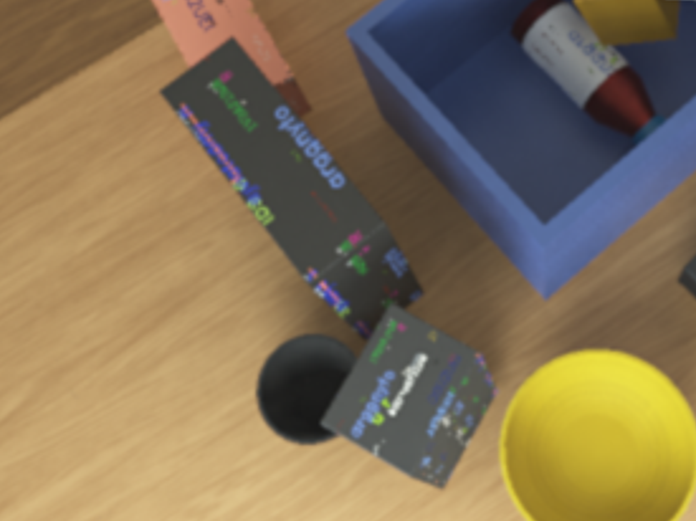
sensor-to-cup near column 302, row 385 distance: 0.894 m.
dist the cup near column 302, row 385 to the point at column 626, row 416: 0.241 m.
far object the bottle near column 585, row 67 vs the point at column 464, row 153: The bottle near column 585, row 67.
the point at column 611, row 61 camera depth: 0.863 m.
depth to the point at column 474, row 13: 0.868 m.
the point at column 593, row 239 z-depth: 0.814 m.
